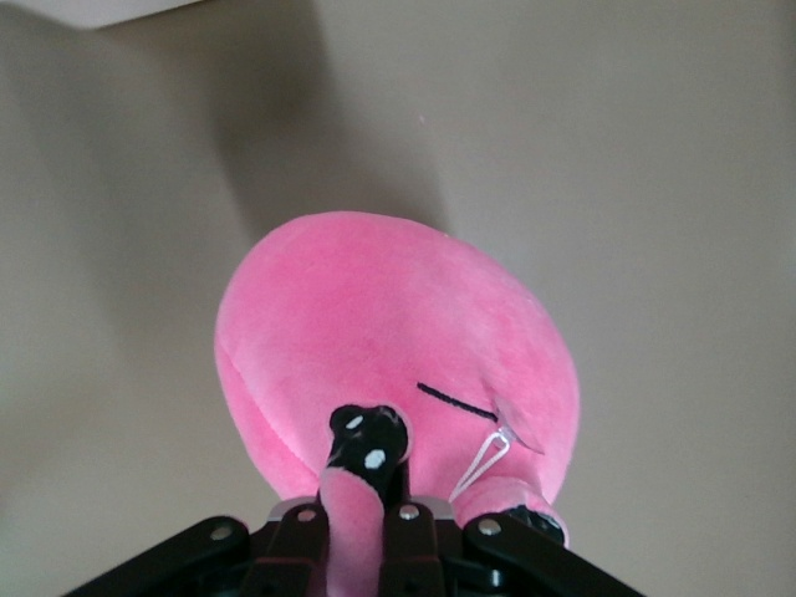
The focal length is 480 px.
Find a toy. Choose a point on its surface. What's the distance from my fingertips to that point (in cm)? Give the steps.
Where the fingertips would meet: pixel (369, 475), depth ~ 16.4 cm
Toy: pixel (368, 326), depth ~ 17.2 cm
Ahead = object depth - fingertip depth = 17.2 - 16.4 = 0.8 cm
Right of the fingertips ~ -0.1 cm
Down from the fingertips ~ -5.0 cm
Total distance = sqrt(ahead**2 + right**2 + down**2) = sqrt(0.8**2 + (-0.1)**2 + (-5.0)**2) = 5.1 cm
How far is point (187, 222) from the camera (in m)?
0.449
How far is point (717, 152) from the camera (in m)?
0.442
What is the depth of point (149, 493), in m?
0.513
